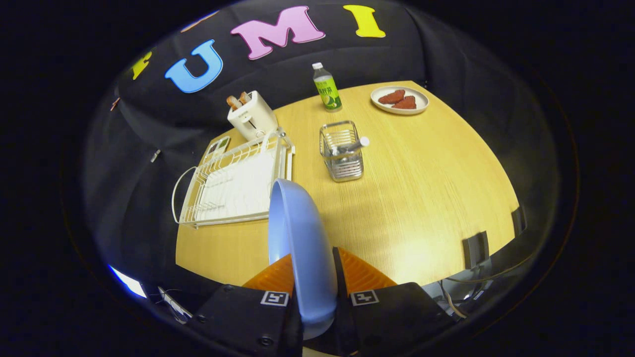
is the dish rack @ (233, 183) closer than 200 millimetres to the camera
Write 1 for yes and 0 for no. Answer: 0
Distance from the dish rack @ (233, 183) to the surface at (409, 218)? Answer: ~485 millimetres.
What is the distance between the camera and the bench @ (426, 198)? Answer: ~262 millimetres.
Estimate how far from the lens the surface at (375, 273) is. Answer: ~90 millimetres.
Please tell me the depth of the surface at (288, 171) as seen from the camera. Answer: ~403 millimetres.
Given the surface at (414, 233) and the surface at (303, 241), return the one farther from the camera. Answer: The surface at (414, 233).
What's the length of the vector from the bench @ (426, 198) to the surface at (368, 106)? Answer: ~393 millimetres.
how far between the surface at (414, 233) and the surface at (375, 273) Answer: ~196 millimetres.
